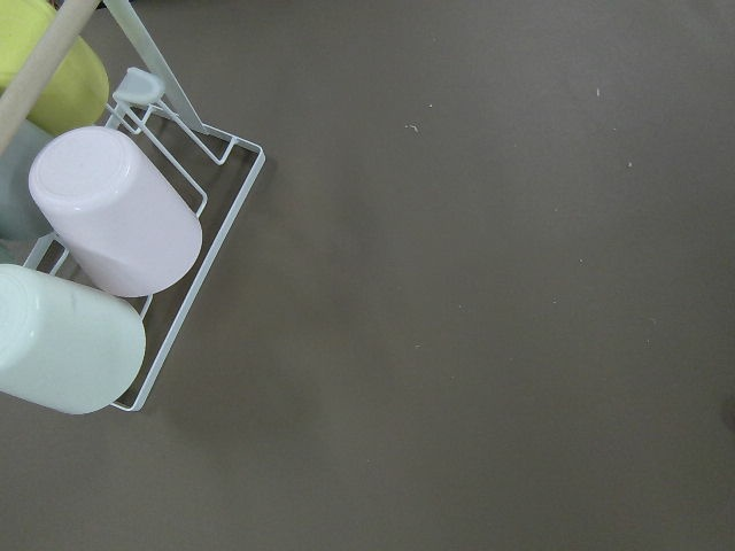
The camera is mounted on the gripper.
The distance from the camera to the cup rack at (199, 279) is 416 millimeters.
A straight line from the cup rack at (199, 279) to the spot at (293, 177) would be 114 millimeters long.
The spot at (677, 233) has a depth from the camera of 436 millimeters.
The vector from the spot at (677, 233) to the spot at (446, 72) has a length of 237 millimeters.
